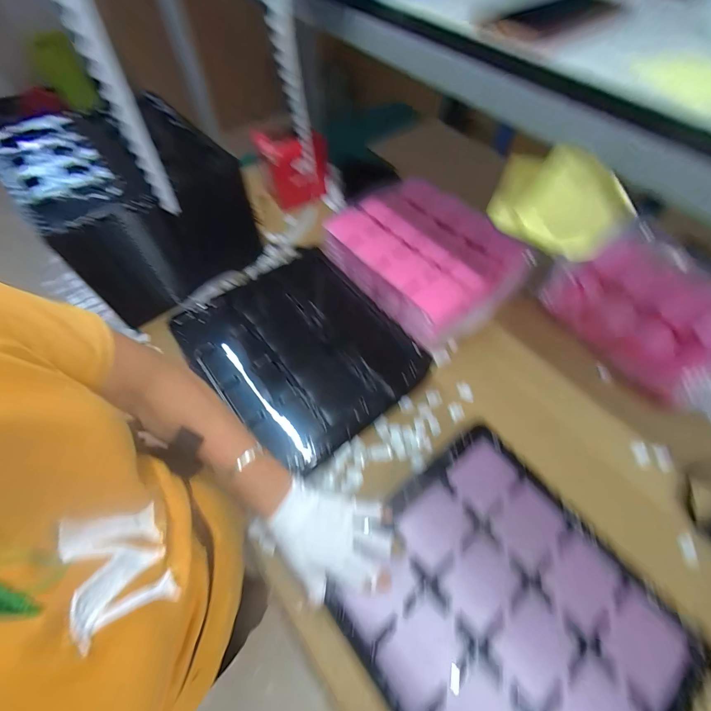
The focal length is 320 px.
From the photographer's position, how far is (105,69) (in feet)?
1.113

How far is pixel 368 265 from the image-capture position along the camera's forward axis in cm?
63.4

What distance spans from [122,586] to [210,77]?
115.7 cm

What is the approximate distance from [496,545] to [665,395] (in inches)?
17.79

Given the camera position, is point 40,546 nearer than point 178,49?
Yes

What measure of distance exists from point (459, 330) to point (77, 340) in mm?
595

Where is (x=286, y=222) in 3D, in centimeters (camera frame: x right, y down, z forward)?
(-19.2, -36.8, 88.7)

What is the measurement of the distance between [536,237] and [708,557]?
0.549 metres

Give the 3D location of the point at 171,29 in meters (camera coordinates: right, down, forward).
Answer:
(-0.366, -0.648, 0.637)

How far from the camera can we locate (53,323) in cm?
23.7

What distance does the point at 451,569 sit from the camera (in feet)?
1.380

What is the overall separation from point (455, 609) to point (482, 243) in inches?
24.06

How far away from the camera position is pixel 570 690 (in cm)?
36.0

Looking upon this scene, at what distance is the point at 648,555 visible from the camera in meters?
0.475

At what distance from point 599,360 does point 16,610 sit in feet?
2.748

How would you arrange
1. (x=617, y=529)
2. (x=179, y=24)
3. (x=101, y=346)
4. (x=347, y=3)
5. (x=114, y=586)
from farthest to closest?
(x=179, y=24) > (x=617, y=529) > (x=347, y=3) > (x=101, y=346) > (x=114, y=586)

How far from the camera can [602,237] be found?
29.5cm

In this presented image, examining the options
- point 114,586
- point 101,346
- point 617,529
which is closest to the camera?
point 114,586

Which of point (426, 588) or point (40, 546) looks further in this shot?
point (426, 588)

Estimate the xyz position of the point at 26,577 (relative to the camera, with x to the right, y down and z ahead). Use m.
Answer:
(-0.160, 0.108, 0.156)

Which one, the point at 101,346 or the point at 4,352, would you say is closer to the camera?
the point at 4,352

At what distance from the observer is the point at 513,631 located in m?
0.390

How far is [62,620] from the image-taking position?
15.8 cm
